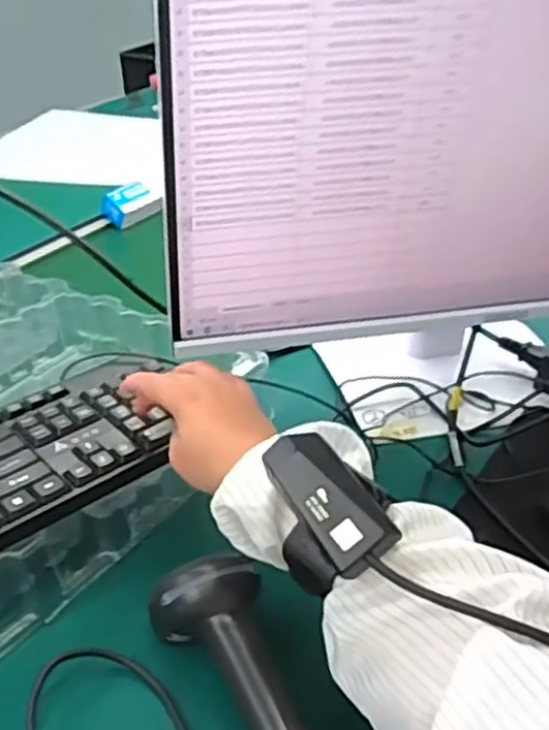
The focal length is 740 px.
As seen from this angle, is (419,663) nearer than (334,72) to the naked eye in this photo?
Yes

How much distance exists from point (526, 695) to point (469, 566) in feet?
0.231

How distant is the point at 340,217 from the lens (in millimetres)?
543

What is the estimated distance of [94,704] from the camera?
0.411 m

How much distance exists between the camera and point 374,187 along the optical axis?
533mm

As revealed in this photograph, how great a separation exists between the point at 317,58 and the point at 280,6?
3.5cm

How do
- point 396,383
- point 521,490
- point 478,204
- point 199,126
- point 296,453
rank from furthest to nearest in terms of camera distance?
point 478,204 → point 396,383 → point 521,490 → point 199,126 → point 296,453

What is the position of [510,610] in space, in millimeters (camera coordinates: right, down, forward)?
(98, 103, 304)

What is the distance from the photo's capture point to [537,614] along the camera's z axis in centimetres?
30.6

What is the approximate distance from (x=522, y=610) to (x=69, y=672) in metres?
0.276

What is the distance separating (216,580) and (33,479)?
0.145 m

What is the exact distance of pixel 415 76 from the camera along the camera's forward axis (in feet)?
1.640

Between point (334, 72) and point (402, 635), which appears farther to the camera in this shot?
point (334, 72)

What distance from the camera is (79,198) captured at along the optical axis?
1.076m

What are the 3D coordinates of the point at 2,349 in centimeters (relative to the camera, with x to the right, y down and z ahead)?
(-26.6, -1.2, 72.3)

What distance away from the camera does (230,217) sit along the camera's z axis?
52.4 cm

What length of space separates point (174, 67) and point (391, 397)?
34.5cm

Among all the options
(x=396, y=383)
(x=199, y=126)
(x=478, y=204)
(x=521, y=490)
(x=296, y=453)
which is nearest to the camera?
(x=296, y=453)

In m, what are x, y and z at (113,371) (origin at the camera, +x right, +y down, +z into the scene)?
(-0.126, 0.008, 0.582)

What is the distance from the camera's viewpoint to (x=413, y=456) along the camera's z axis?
0.593 meters

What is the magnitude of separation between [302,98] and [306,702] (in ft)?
1.164

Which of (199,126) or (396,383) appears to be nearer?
(199,126)

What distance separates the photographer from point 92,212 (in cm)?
107.1
